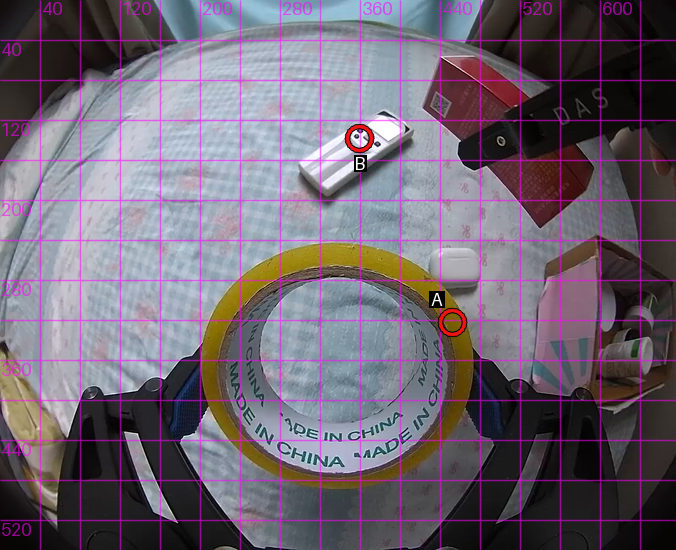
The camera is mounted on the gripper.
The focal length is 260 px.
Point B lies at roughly 29.8 centimetres from the camera.
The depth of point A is 7.6 centimetres.
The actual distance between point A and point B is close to 28.0 centimetres.
